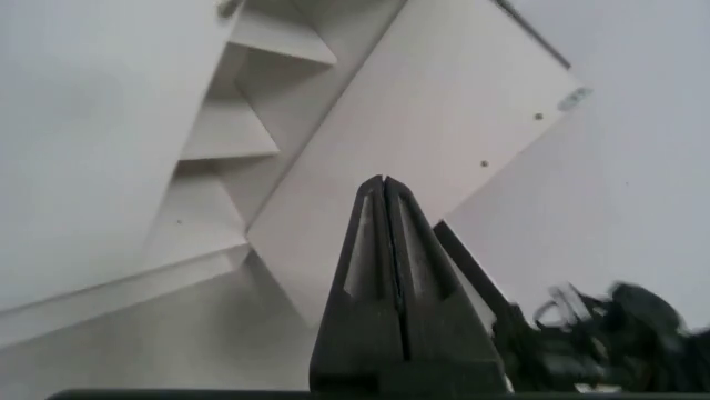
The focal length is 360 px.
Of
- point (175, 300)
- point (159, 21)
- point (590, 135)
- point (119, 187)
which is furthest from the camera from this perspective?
point (590, 135)

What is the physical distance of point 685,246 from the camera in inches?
40.57

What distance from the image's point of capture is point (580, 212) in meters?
1.266

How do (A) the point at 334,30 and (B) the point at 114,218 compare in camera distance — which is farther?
(A) the point at 334,30

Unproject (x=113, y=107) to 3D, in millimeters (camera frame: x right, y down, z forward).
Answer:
(-219, -88, 329)

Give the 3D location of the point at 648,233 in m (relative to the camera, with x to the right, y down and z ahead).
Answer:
(0.959, 0.099, 1.137)

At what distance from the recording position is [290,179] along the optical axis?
63.4 centimetres

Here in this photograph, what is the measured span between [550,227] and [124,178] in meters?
1.323

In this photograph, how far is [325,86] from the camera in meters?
0.555

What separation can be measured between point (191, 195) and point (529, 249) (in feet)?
3.703

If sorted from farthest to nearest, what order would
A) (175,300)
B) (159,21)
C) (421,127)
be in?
(175,300) → (421,127) → (159,21)

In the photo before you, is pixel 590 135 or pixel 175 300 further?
pixel 590 135

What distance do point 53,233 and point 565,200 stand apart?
1.414 metres

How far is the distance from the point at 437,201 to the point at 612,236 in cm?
108.1

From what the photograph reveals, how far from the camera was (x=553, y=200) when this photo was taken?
1.272 metres

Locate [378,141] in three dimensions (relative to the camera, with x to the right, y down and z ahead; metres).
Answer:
(0.040, -0.091, 0.532)

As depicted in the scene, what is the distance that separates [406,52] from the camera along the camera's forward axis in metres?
0.481

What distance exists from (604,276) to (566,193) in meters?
0.312

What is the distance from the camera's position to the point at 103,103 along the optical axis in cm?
32.1

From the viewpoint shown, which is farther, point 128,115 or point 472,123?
point 472,123

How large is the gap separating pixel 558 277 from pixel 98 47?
1.419m

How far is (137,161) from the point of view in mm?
385

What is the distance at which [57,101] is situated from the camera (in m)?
0.293
